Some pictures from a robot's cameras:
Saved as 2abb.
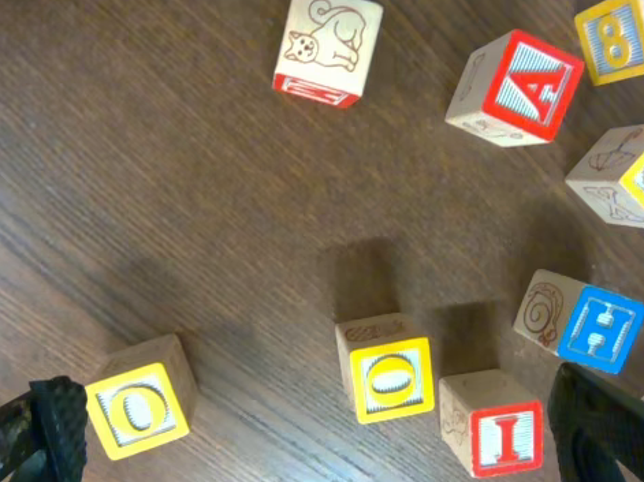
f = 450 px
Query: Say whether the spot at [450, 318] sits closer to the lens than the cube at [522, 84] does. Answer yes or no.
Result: No.
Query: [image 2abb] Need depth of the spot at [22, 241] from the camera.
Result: 0.172 m.
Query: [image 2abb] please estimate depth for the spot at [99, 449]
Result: 0.187 m.
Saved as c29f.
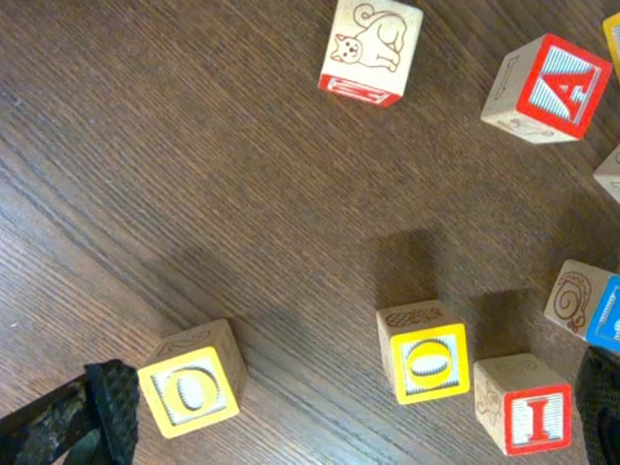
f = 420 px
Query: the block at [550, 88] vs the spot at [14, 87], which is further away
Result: The spot at [14, 87].
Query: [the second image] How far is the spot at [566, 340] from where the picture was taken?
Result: 0.198 m.
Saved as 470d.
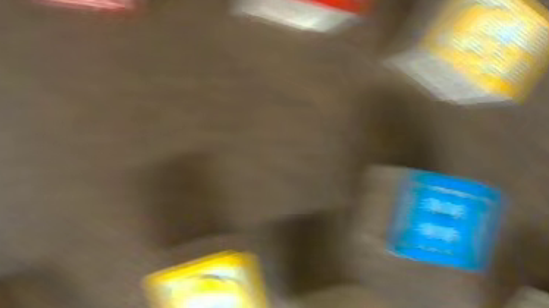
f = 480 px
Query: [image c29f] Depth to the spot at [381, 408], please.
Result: 0.200 m.
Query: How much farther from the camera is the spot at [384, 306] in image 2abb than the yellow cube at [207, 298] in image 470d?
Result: 0.034 m.
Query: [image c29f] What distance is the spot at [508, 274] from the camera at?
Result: 0.193 m.
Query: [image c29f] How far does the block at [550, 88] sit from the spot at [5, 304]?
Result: 0.240 m.
